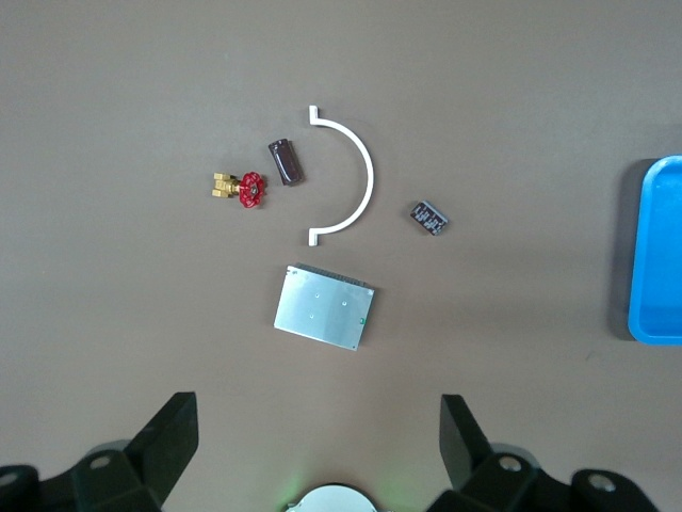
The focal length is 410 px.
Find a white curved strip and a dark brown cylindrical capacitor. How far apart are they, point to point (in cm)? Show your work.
White curved strip: pixel (315, 122), depth: about 58.2 cm
Dark brown cylindrical capacitor: pixel (280, 148), depth: about 58.4 cm
Gap across the image: about 6.2 cm
Depth gap = 58.4 - 58.2 = 0.2 cm
Distance = sqrt(gap across the image^2 + depth gap^2) = sqrt(6.2^2 + 0.2^2) = 6.2 cm
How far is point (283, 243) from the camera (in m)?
0.632
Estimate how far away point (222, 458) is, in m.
0.710
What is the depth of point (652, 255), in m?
0.585
